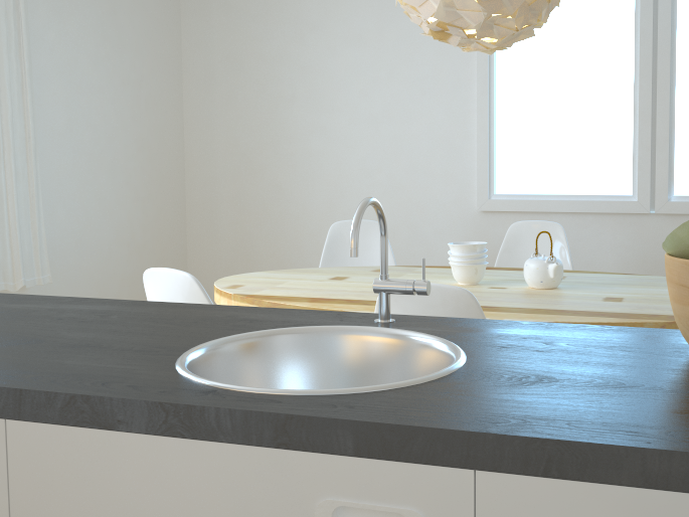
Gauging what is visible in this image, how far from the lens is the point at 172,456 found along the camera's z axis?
106 centimetres

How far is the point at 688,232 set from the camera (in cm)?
119

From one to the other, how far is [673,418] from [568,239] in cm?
394

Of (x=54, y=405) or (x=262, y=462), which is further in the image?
(x=54, y=405)

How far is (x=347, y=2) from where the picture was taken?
509 centimetres

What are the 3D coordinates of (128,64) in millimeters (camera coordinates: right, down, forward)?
(-1209, -1087, 5041)

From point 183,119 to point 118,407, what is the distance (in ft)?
15.3

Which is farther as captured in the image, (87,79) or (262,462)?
(87,79)

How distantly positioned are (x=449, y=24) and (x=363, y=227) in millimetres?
1560

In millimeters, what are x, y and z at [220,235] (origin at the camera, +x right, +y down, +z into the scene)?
(-764, -143, 5583)

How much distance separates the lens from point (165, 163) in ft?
17.8

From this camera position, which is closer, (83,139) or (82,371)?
(82,371)

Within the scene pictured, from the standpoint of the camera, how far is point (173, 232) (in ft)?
18.2

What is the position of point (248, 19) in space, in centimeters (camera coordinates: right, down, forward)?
(-57, -144, 534)

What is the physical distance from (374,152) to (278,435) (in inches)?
166

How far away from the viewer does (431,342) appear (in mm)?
1360

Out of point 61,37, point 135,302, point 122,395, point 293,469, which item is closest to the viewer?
point 293,469

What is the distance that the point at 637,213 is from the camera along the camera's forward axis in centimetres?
463

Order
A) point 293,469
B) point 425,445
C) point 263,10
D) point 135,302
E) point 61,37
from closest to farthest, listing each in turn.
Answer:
point 425,445, point 293,469, point 135,302, point 61,37, point 263,10

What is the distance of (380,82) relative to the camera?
16.7 feet

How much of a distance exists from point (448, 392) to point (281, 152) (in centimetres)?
440

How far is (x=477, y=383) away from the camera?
110 cm

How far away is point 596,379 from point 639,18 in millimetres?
3841
